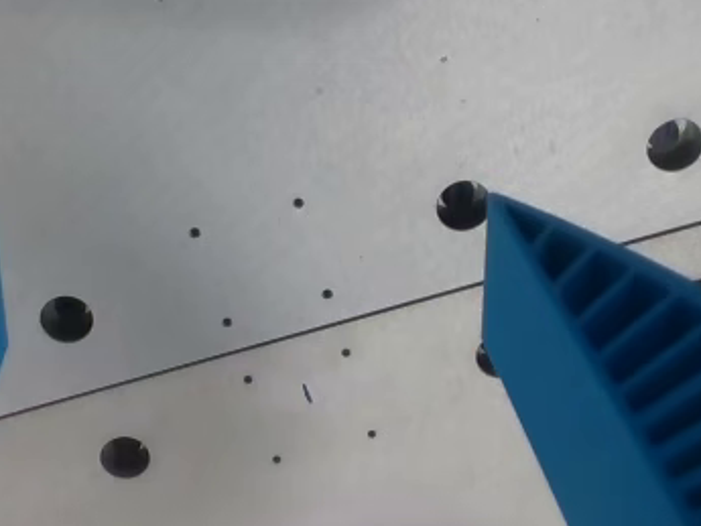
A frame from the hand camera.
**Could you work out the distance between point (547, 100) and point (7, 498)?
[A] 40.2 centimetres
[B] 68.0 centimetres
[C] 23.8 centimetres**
C

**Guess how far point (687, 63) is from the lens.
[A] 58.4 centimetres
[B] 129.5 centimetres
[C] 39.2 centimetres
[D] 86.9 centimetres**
C

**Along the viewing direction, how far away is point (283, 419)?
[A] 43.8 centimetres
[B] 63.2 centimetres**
A

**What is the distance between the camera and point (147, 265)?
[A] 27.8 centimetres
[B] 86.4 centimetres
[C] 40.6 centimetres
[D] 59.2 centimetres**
C

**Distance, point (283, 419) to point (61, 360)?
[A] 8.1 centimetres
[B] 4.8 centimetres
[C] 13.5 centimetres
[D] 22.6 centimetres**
A

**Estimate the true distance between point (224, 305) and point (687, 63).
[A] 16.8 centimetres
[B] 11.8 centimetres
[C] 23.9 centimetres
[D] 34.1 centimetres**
A

